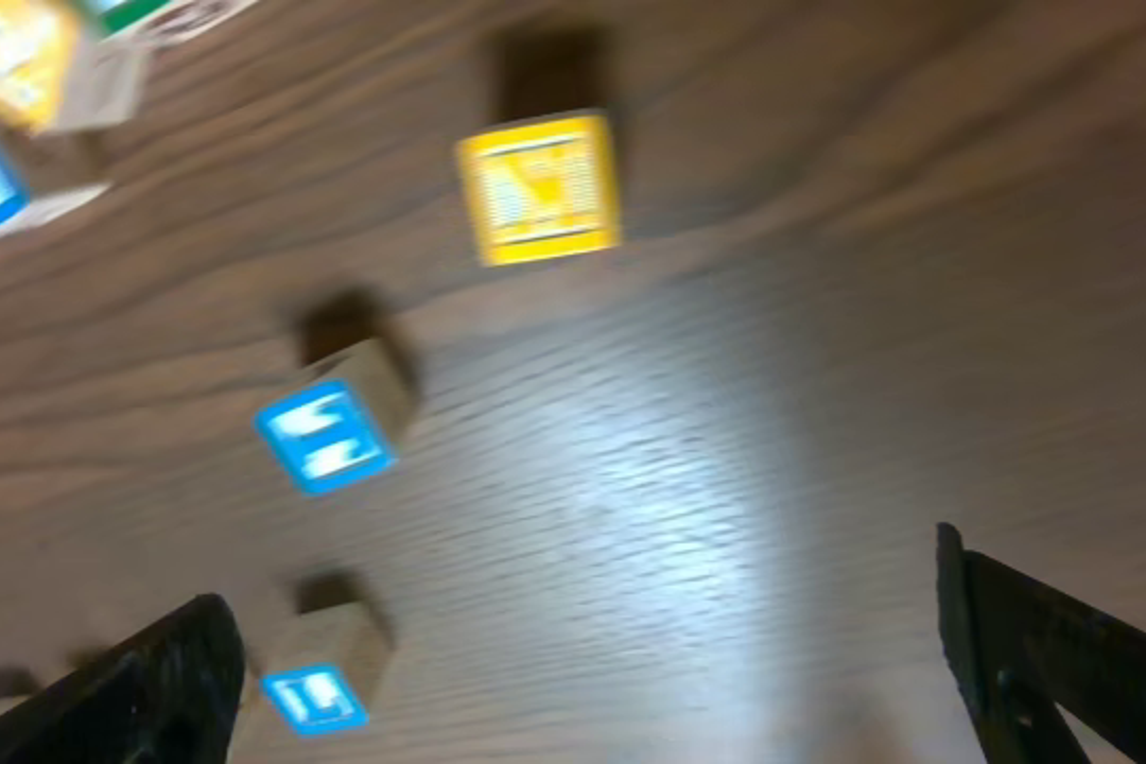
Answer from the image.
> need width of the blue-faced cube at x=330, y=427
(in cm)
4.2 centimeters.
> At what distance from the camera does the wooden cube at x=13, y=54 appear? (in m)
0.158 meters.
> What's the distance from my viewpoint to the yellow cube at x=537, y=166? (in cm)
15.6 centimeters.
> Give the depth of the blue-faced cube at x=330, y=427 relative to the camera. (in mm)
192 millimeters.
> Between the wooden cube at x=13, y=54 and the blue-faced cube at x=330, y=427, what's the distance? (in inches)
4.5 inches.
